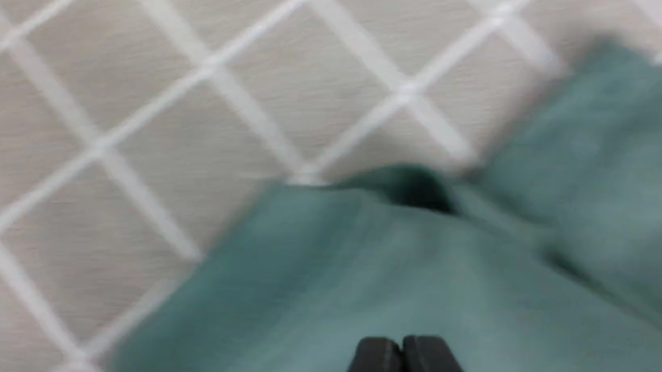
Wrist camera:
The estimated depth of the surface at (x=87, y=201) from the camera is 0.220 m.
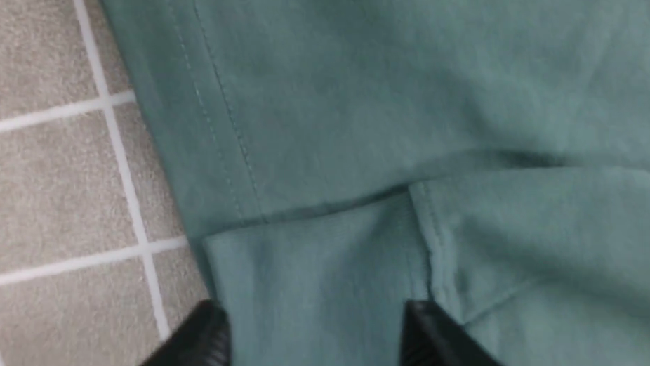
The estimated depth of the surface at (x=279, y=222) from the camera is 0.166 m.
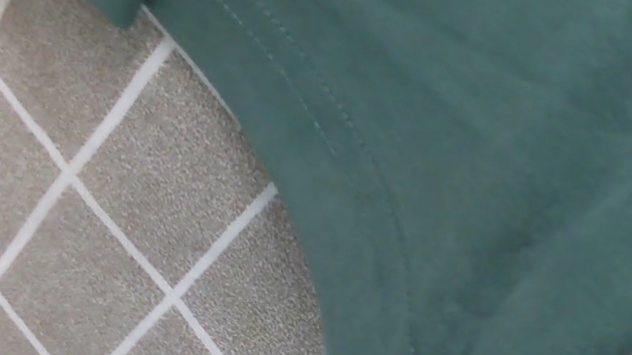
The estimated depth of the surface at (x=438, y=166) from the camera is 0.170 m.
